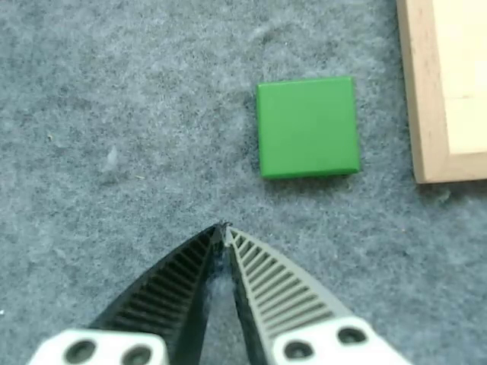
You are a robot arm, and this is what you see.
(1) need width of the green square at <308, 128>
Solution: The width across the green square at <308, 128> works out to 3 centimeters.
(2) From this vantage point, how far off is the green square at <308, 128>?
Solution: Measured from the camera, the green square at <308, 128> is 12 centimeters away.
